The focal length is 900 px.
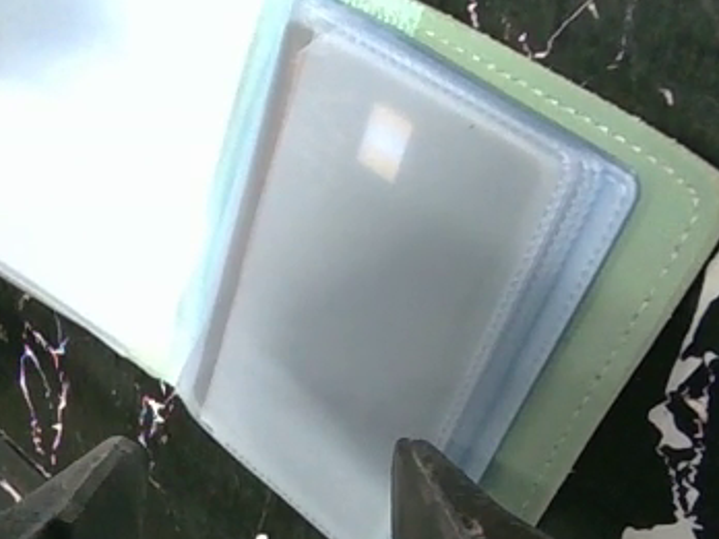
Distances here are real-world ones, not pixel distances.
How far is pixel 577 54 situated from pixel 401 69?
0.087 feet

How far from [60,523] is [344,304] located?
0.076 metres

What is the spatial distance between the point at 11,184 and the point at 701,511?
0.159 metres

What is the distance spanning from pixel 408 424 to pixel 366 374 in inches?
0.46

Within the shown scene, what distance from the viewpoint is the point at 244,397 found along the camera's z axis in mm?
185

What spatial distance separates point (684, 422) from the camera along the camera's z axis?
0.460ft

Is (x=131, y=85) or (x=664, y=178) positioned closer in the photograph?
(x=664, y=178)

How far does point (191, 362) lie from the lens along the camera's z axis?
0.193m

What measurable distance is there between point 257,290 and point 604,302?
68 mm

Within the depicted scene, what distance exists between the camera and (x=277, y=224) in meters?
0.167

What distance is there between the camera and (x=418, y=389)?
6.18 inches

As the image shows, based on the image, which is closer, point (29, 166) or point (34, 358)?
point (29, 166)

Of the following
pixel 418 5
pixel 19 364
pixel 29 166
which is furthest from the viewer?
pixel 19 364

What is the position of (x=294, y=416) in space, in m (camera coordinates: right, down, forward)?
(-0.013, 0.030, 0.178)

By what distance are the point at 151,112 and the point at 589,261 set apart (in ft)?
0.302

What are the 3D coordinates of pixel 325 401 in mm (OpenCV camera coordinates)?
(-7, 26, 171)

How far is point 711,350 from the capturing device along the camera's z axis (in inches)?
5.32

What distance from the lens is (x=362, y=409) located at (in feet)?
0.544

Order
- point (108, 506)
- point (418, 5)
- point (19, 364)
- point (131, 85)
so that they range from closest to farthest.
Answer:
point (108, 506), point (418, 5), point (131, 85), point (19, 364)

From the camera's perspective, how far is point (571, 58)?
5.44 inches

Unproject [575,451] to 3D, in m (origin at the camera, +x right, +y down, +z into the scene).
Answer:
(0.035, 0.030, 0.146)

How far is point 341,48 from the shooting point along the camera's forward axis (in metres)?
0.150

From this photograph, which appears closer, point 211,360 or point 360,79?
point 360,79
